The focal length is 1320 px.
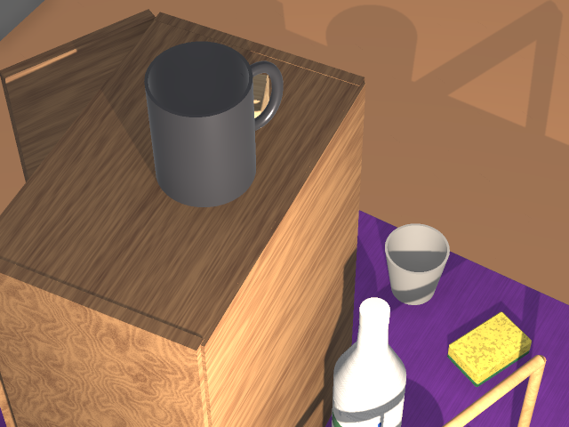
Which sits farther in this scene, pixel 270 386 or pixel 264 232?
pixel 270 386

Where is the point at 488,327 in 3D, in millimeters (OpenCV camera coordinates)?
(248, 139, 1613)

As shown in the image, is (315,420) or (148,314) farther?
(315,420)

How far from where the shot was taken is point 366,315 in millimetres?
1290

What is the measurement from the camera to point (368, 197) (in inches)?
101.47

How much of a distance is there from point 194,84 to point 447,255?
58.5 centimetres

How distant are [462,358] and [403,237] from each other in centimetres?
17.2

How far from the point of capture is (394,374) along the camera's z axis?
1355mm

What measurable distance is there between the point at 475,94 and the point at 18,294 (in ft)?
5.908

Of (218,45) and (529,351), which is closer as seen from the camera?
(218,45)

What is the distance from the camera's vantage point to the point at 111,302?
1.059 m

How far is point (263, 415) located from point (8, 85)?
1.294ft

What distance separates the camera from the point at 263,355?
3.937ft

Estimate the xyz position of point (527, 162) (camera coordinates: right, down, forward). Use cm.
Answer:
(48.3, -10.2, 263.2)

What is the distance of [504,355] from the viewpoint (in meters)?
1.587

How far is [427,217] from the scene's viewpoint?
254.3cm

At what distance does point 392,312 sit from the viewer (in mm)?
1661
